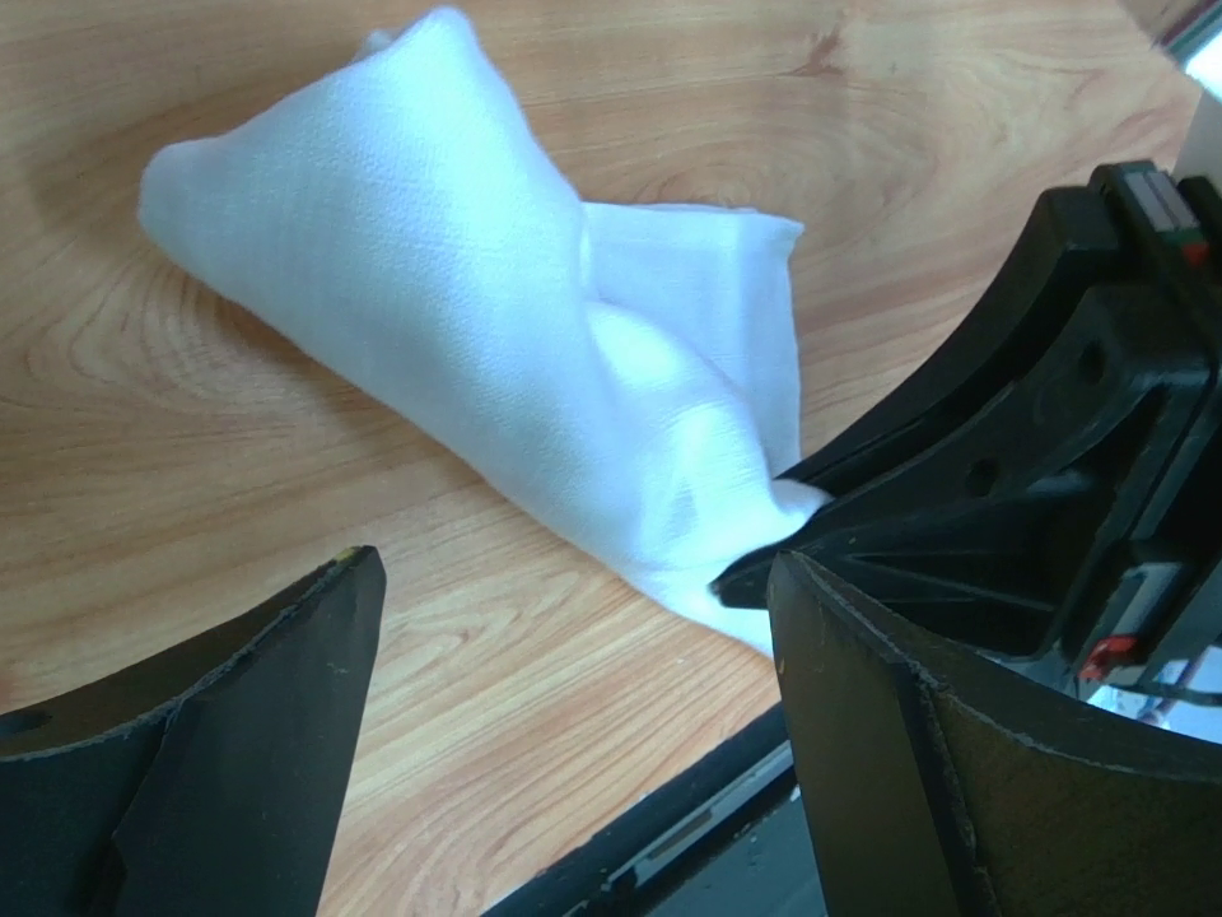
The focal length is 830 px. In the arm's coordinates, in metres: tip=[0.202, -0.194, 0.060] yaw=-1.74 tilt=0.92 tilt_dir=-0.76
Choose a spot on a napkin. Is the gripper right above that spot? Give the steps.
Napkin: at (518, 325)
Where the gripper would land: (435, 516)
Error right in the picture ≈ -0.006 m (as if seen from straight overhead; perspective puts the point's pixel right of the landing spot)
Error up in the picture ≈ 0.044 m
Picture right, in the arm's axes = (cos(yaw), sin(yaw)) = (cos(-1.74), sin(-1.74)) = (-0.168, -0.986)
Picture up, in the arm's axes = (-sin(yaw), cos(yaw)) = (0.986, -0.168)
Move = error right × picture right + error up × picture up = -0.006 × (-0.168, -0.986) + 0.044 × (0.986, -0.168) = (0.044, -0.001) m
Goal = tip + move = (0.202, -0.194) + (0.044, -0.001) = (0.246, -0.195) m
Length of the move = √(0.044² + (-0.001)²) = 0.044 m
Lined up (within 0.02 m)? 0.044 ≥ 0.02, so no
